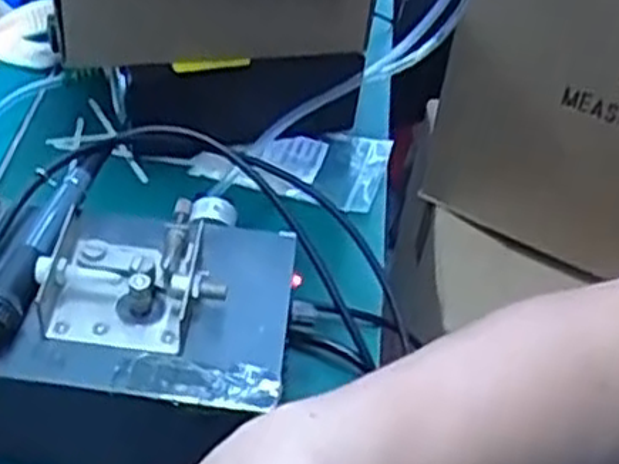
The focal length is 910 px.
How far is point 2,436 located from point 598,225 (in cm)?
69.5

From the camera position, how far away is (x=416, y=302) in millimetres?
1193

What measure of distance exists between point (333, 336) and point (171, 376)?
0.425 feet

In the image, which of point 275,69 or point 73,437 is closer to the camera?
point 73,437

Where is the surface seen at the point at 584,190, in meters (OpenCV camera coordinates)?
(0.266, -0.040, 0.924)

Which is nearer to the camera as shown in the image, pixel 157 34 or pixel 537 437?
pixel 537 437

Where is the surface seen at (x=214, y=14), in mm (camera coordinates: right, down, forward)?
(-58, -131, 556)

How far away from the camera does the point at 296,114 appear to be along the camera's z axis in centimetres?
61.7

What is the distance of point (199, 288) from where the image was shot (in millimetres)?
400

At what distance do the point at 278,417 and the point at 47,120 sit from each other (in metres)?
0.391

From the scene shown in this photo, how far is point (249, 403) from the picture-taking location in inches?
15.06

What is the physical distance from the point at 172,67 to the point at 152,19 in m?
0.035

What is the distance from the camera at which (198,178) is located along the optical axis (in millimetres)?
596

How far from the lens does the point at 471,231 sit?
40.67 inches

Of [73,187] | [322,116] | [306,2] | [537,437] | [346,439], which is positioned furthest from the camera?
[322,116]

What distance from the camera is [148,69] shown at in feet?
1.877

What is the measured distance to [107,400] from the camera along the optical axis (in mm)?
379

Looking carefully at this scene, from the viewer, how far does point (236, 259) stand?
17.25 inches

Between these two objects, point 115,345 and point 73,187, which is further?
point 73,187

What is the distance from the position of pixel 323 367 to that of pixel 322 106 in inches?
8.20

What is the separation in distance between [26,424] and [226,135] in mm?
274

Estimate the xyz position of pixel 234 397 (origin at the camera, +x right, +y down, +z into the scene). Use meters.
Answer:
(-0.032, 0.070, 0.380)

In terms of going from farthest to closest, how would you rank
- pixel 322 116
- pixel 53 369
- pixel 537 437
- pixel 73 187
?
pixel 322 116
pixel 73 187
pixel 53 369
pixel 537 437
